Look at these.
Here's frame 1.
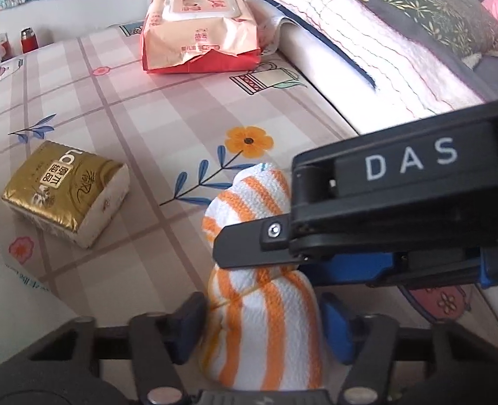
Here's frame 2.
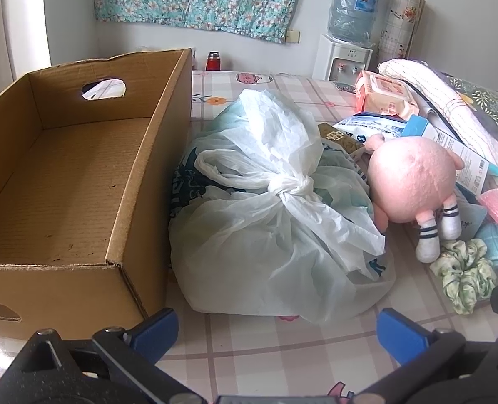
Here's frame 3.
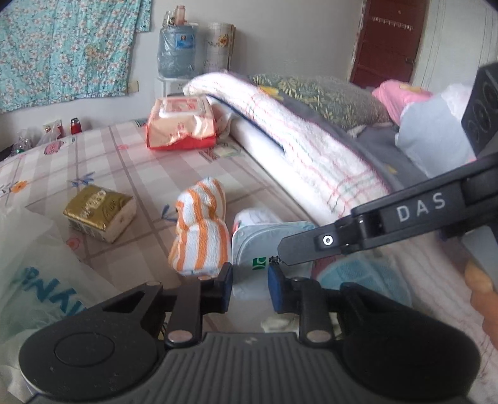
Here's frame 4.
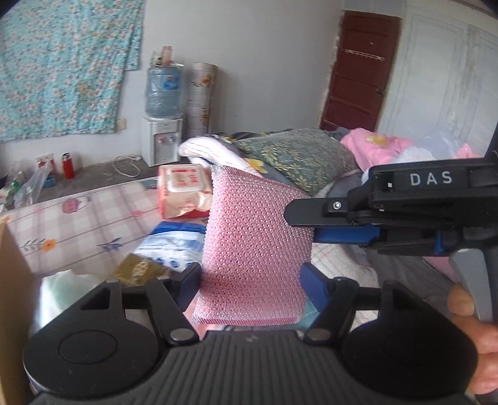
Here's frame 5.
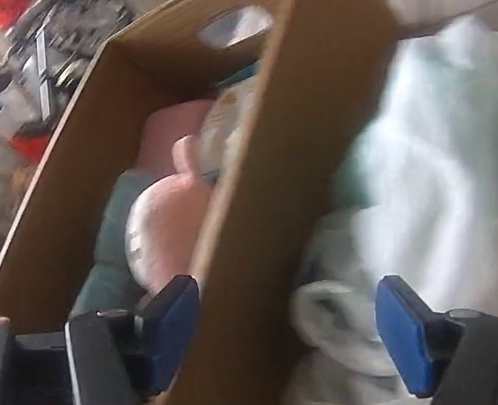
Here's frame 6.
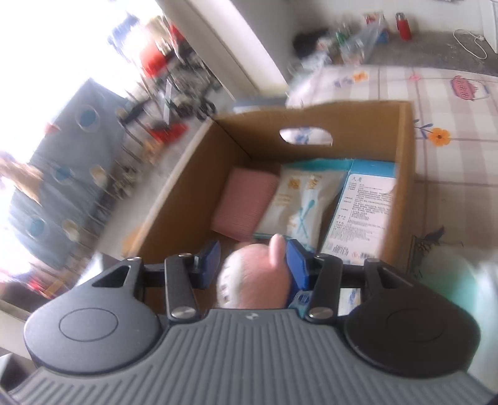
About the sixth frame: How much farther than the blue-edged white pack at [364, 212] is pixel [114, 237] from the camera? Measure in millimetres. approximately 1739 mm
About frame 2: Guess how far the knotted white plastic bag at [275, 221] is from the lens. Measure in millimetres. approximately 268 mm
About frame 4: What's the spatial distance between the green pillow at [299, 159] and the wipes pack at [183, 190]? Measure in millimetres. approximately 304 mm
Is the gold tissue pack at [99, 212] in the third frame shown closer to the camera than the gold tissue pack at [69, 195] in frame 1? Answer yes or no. no
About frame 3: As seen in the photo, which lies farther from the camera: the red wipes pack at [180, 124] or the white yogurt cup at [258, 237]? the red wipes pack
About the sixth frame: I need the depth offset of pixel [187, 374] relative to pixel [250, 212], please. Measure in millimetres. approximately -328 mm
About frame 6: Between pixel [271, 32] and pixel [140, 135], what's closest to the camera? pixel [271, 32]
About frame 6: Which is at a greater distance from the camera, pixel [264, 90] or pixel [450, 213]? pixel [264, 90]
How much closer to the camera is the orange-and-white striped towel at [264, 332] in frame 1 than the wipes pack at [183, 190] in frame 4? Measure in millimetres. 317 mm
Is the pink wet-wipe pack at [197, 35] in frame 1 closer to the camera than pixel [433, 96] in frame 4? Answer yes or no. yes
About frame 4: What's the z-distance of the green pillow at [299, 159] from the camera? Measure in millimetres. approximately 581 mm
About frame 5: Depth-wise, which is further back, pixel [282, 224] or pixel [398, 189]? pixel [282, 224]
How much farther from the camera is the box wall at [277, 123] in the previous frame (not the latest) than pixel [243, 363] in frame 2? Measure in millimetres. 102 mm
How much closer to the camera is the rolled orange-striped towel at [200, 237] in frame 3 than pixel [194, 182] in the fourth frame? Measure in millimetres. 291 mm
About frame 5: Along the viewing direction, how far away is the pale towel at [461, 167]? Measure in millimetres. approximately 216 mm
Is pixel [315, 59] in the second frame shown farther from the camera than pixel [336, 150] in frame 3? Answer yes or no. yes
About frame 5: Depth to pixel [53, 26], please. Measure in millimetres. approximately 2154 mm
